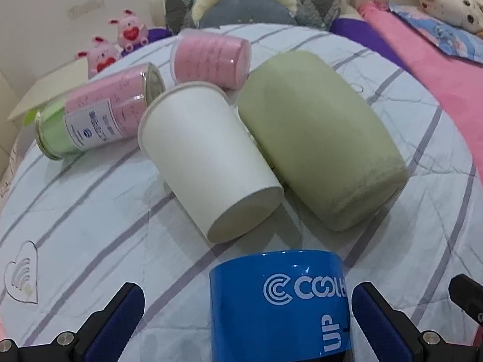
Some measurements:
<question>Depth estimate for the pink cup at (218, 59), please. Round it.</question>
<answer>0.21 m.</answer>
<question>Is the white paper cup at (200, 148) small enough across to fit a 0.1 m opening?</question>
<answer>Yes.</answer>
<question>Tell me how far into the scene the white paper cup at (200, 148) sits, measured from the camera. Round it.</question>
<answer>0.13 m.</answer>
